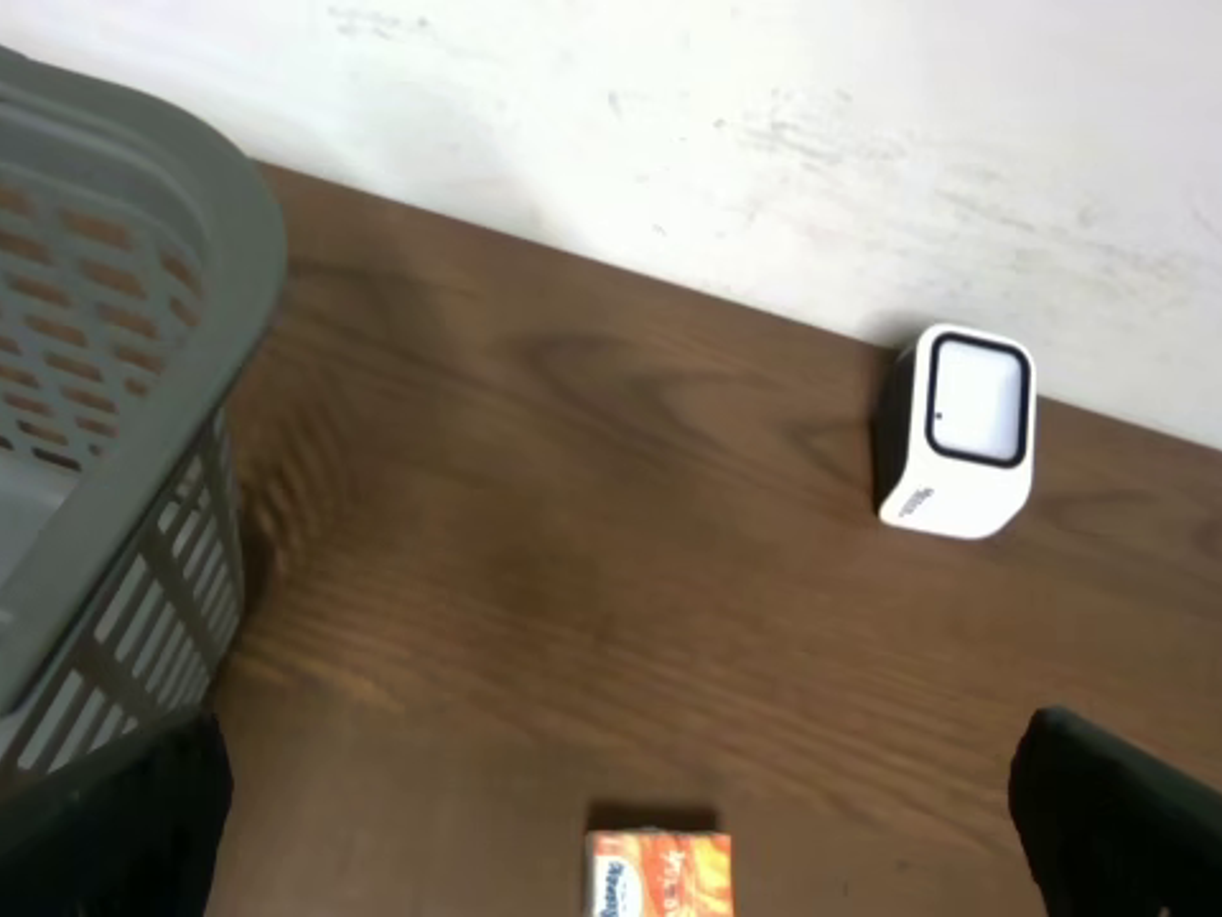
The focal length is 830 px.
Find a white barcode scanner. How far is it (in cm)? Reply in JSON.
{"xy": [961, 383], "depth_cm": 53.8}
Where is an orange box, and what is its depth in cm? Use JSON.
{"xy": [663, 874], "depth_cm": 40.5}
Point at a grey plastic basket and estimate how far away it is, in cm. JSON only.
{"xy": [39, 243], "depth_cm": 31.2}
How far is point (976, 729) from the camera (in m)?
0.51
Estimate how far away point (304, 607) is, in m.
0.46
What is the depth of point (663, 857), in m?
0.41
